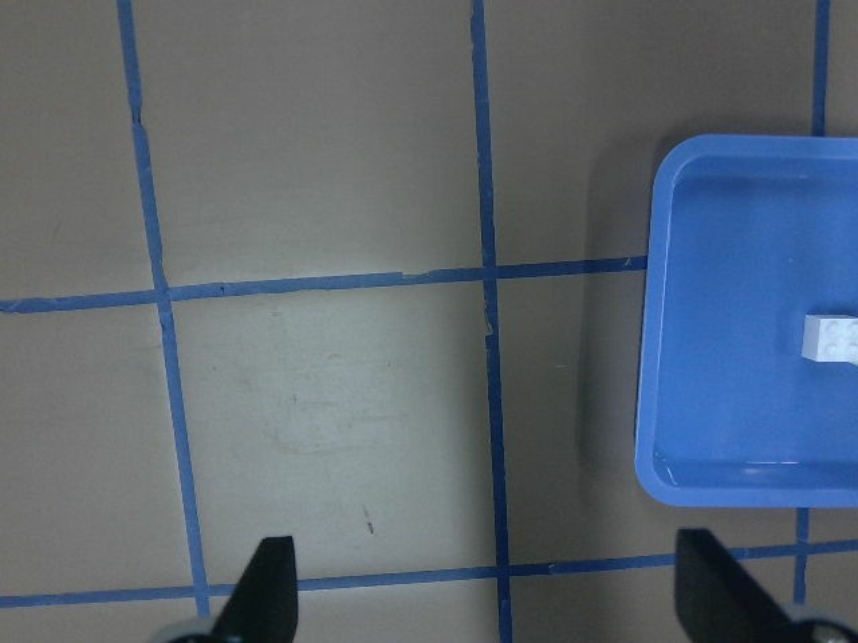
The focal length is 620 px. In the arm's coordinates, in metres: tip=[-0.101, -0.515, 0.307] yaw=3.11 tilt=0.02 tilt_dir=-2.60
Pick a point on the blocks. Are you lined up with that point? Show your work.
Blocks: at (831, 339)
Going straight down, the gripper lands at: (446, 358)
Offset right in the image ≈ 0.284 m
Offset up in the image ≈ 0.010 m
Image right, in the arm's axes = (cos(yaw), sin(yaw)) = (cos(3.11), sin(3.11)) = (-1.000, 0.032)
Image up, in the arm's axes = (-sin(yaw), cos(yaw)) = (-0.032, -1.000)
Move = offset right × image right + offset up × image up = 0.284 × (-1.000, 0.032) + 0.010 × (-0.032, -1.000) = (-0.284, -0.001) m
Goal = tip + move = (-0.101, -0.515) + (-0.284, -0.001) = (-0.385, -0.516) m
Length of the move = √((-0.284)² + (-0.001)²) = 0.284 m
Lined up (within 0.02 m)? 0.284 ≥ 0.02, so no
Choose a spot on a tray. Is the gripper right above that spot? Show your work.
Tray: at (724, 336)
Going straight down, the gripper lands at: (446, 358)
Offset right in the image ≈ 0.210 m
Offset up in the image ≈ 0.012 m
Image right, in the arm's axes = (cos(yaw), sin(yaw)) = (cos(3.11), sin(3.11)) = (-1.000, 0.032)
Image up, in the arm's axes = (-sin(yaw), cos(yaw)) = (-0.032, -1.000)
Move = offset right × image right + offset up × image up = 0.210 × (-1.000, 0.032) + 0.012 × (-0.032, -1.000) = (-0.210, -0.005) m
Goal = tip + move = (-0.101, -0.515) + (-0.210, -0.005) = (-0.311, -0.520) m
Length of the move = √((-0.210)² + (-0.005)²) = 0.210 m
Lined up (within 0.02 m)? 0.210 ≥ 0.02, so no
